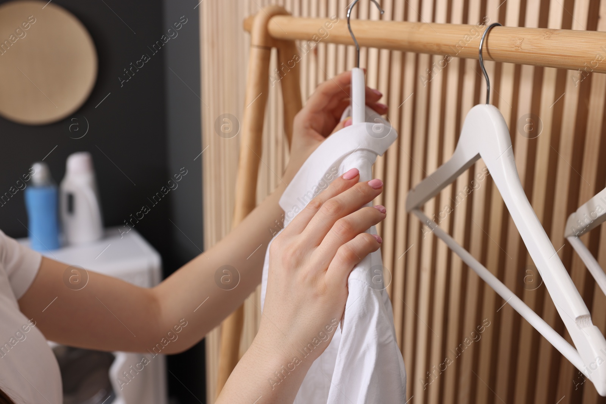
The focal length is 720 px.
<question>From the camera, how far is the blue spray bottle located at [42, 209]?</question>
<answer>75.3 in</answer>
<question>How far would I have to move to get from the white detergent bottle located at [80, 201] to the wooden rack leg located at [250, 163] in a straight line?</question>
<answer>41.2 in</answer>
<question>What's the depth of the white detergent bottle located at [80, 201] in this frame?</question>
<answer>77.6 in</answer>
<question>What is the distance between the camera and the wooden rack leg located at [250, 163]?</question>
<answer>42.1 in</answer>
